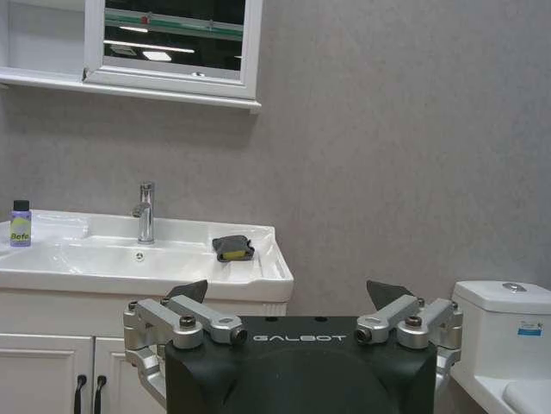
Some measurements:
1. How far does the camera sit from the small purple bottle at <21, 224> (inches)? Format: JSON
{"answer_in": 34}
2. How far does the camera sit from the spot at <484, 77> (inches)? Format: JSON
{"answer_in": 45}
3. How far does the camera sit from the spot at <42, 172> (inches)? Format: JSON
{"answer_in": 41}
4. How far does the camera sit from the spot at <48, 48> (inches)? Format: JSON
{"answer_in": 40}
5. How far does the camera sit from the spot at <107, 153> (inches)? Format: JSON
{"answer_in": 42}
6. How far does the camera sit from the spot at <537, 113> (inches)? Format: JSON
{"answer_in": 46}
